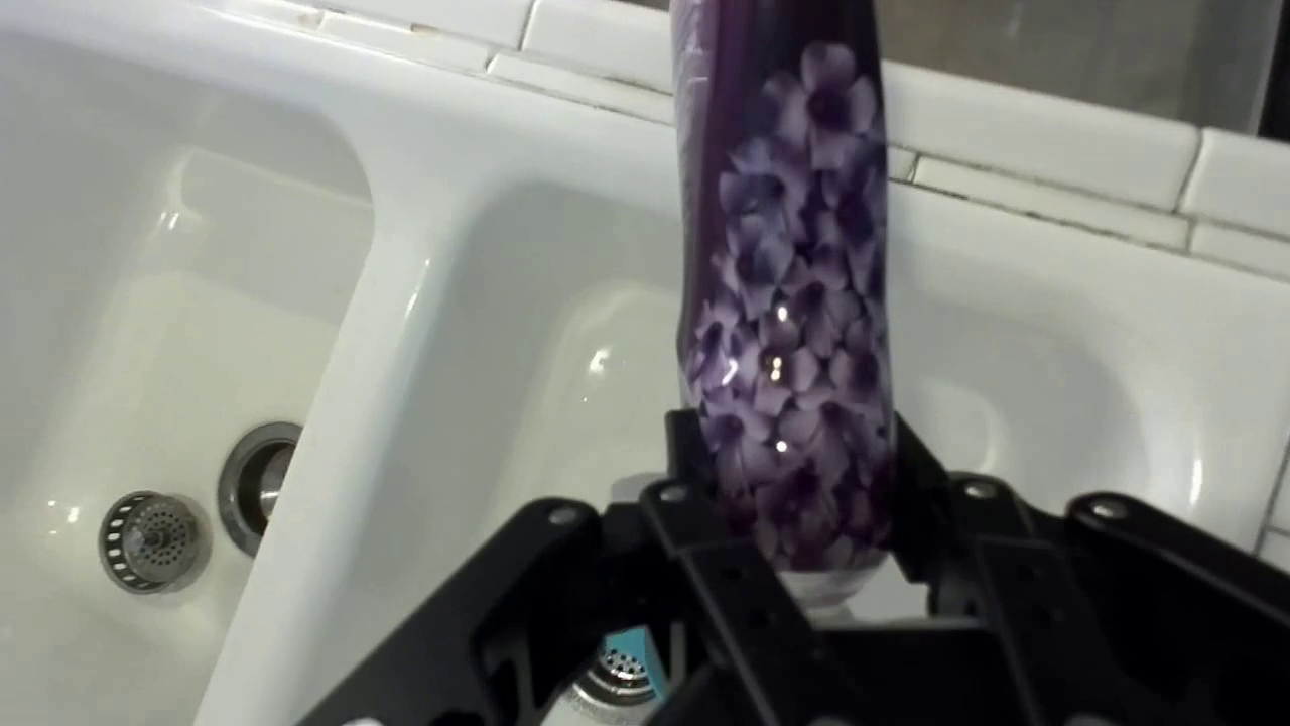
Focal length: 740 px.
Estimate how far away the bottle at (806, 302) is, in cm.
14.6
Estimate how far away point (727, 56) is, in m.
0.141
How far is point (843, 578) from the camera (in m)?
0.145
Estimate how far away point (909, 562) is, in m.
0.141
